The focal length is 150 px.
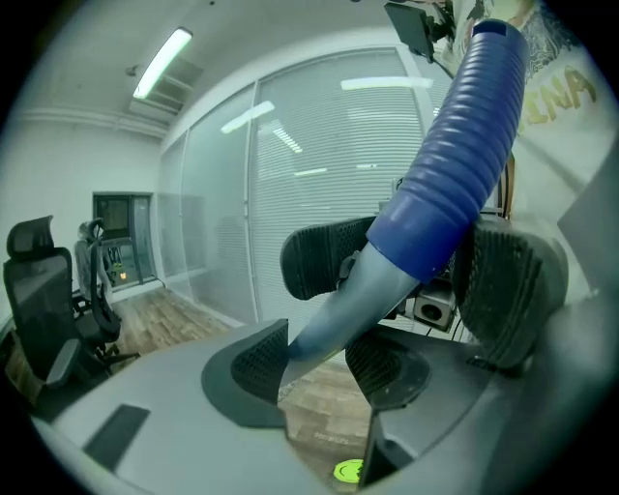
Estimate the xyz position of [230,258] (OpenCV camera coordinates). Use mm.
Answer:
(-739, 104, 1194)

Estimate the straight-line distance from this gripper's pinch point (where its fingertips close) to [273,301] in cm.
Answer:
110.4

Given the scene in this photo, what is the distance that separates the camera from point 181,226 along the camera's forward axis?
1501 mm

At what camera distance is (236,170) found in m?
1.04

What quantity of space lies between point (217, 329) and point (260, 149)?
1787mm

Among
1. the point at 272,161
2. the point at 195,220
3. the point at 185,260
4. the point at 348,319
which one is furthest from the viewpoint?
the point at 185,260

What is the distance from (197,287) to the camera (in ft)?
5.04

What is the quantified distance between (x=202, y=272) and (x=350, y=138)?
6.191ft

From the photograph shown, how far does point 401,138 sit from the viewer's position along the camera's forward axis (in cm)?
63.6

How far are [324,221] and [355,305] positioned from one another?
0.81 meters

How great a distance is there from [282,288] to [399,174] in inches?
41.44

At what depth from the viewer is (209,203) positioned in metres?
1.22

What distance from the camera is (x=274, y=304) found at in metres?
1.10

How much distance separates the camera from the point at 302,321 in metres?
1.03

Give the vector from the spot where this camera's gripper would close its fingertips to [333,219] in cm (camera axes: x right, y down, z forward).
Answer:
(10.7, -21.3, 73.3)

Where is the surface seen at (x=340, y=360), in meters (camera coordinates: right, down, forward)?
(0.210, 0.877, 0.952)

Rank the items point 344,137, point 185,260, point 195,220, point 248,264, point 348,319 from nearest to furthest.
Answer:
1. point 348,319
2. point 344,137
3. point 248,264
4. point 195,220
5. point 185,260

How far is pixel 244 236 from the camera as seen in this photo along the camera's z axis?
1.09 meters

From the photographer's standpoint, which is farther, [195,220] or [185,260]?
[185,260]

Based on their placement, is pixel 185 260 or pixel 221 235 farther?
pixel 185 260

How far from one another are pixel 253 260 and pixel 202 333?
3.565 ft

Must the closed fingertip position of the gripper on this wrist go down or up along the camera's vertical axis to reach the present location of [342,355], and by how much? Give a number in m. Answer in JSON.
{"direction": "down", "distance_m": 0.769}

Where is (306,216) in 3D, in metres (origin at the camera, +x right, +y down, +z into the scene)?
(-0.047, -0.194, 0.898)

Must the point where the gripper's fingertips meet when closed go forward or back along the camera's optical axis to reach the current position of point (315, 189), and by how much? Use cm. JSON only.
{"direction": "forward", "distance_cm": 74.2}

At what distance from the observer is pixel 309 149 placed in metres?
0.83

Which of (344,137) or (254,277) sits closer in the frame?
(344,137)

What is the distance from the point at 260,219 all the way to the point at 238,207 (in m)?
0.26
